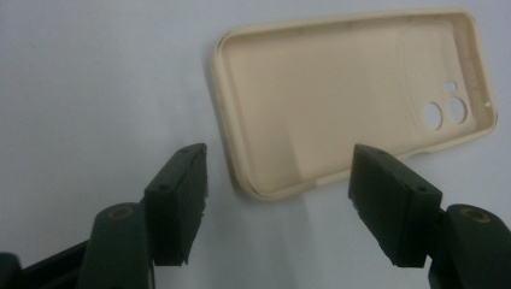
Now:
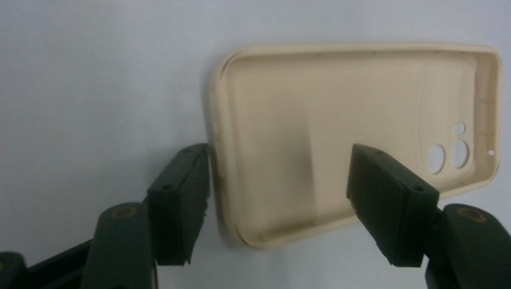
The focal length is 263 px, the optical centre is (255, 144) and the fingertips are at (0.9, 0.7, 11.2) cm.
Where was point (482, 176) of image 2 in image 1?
[484, 127]
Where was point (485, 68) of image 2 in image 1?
[461, 28]
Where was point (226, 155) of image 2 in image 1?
[231, 123]
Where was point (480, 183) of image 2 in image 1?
[483, 132]
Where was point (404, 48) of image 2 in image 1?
[377, 19]
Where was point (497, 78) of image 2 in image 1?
[475, 35]
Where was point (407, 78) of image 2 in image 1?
[386, 45]
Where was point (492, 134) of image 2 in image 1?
[483, 87]
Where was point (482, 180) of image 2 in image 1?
[485, 128]
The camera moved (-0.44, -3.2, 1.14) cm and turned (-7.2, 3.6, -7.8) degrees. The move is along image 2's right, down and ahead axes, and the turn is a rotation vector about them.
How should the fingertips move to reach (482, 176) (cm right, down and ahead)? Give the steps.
In image 1: (484, 127)
Lens distortion: small
Without the rotation = (484, 127) rotated by (7.2, -3.6, 7.8) degrees = (461, 124)
Disparity in y = 124 - 176 = -52 px
Pixels from centre = 124 - 144 = -20 px
Depth = (focal length * move down - pixels from centre * move ahead) / disparity = (263 * (-3.2) - (-20) * 1.14) / (-52) = (-841.6 - (-22.8)) / (-52) = -818.8 / (-52) = 15.7 cm
Right of the camera ~ 13.7 cm
Down from the camera ~ 2.0 cm
Offset = (right, down, depth) - fingertips = (13.7, 2.0, 15.7) - (0.9, 0.7, 11.2) = (12.8, 1.3, 4.5) cm
Is that point where the fingertips would close? no
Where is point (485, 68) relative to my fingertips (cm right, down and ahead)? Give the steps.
In image 1: (461, 28)
Lens distortion: small
Without the rotation = (461, 28) rotated by (7.2, -3.6, 7.8) degrees = (462, 22)
Disparity in y = 22 - 68 = -46 px
Pixels from centre = 22 - 144 = -122 px
Depth = (focal length * move down - pixels from centre * move ahead) / disparity = (263 * (-3.2) - (-122) * 1.14) / (-46) = (-841.6 - (-139.08)) / (-46) = -702.52 / (-46) = 15.3 cm
Right of the camera = (x - centre x) * depth / focal length = (485 - 255) * 15.3 / 263 = 13.4 cm
Down from the camera = (y - centre y) * depth / focal length = (68 - 144) * 15.3 / 263 = -4.4 cm
Offset = (right, down, depth) - fingertips = (13.4, -4.4, 15.3) - (0.9, 0.7, 11.2) = (12.5, -5.1, 4.1) cm
Is that point where the fingertips would close? no
